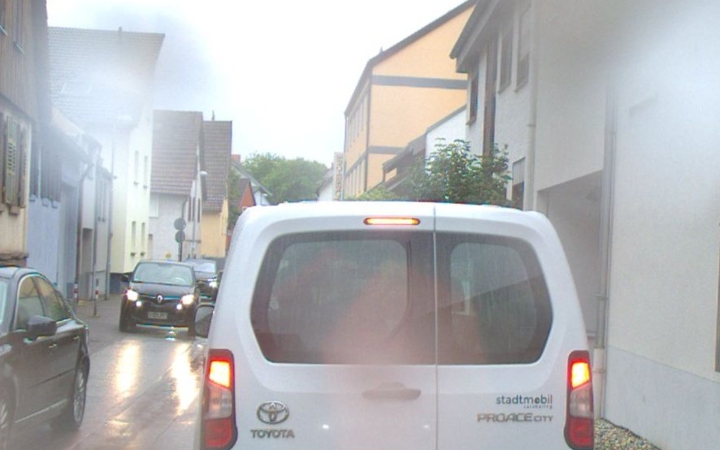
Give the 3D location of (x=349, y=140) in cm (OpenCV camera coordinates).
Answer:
(-57, -452, 7363)

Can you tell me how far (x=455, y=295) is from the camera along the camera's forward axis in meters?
5.52

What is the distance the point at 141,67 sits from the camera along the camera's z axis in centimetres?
5788

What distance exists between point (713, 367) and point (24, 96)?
733 inches

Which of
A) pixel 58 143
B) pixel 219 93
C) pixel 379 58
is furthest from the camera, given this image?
pixel 379 58

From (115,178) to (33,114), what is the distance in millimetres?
20820

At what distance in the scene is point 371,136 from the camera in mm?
54409

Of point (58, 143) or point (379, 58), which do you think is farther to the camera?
point (379, 58)

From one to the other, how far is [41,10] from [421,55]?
2888cm

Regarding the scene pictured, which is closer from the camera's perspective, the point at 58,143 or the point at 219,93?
the point at 219,93

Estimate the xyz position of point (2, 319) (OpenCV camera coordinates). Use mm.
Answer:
(-2749, 703, 10424)

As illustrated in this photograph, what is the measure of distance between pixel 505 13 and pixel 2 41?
8838 mm

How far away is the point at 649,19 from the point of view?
13.1 m

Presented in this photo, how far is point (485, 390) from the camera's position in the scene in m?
5.44

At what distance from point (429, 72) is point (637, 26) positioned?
136 feet

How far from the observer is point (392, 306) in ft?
18.0

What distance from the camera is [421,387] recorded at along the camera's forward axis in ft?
17.9

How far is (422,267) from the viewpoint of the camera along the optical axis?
5488 millimetres

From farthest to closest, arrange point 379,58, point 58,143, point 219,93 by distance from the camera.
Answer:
point 379,58, point 58,143, point 219,93

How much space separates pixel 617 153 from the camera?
13759mm

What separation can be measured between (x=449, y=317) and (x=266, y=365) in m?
0.79

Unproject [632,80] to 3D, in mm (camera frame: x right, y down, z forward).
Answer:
(2775, -1410, 13214)
